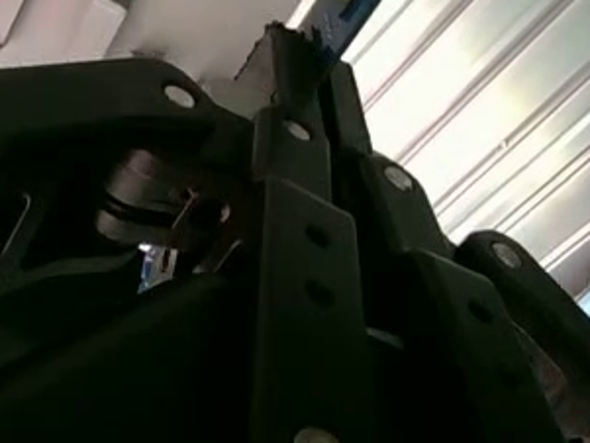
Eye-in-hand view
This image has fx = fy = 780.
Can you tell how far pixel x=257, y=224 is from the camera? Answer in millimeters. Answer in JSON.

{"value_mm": 98}

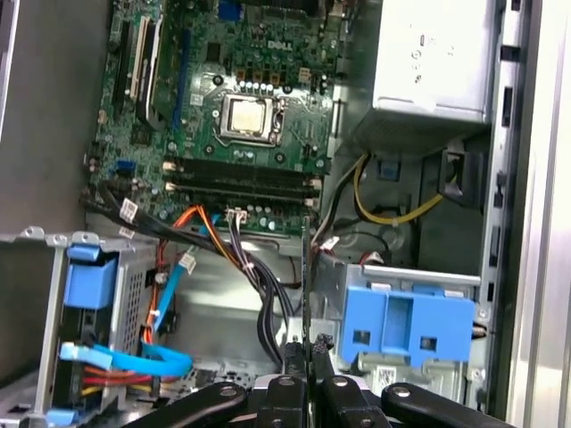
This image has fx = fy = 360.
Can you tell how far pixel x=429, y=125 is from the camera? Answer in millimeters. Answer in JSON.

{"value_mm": 257}

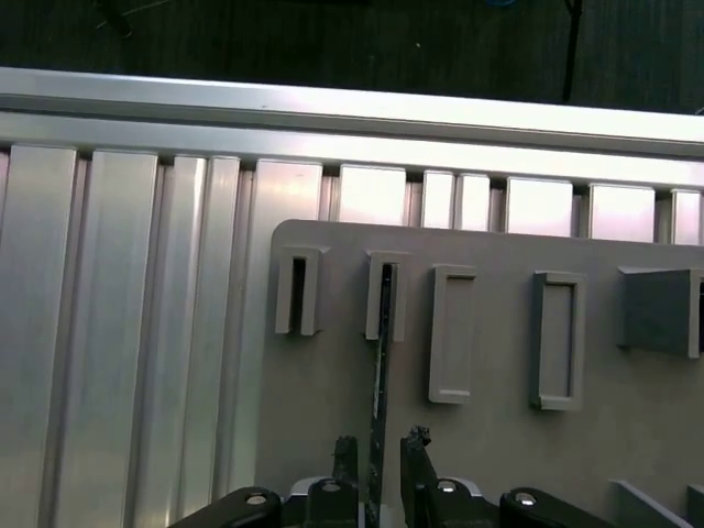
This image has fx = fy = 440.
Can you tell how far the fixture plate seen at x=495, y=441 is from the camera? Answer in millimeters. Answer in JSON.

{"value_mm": 193}

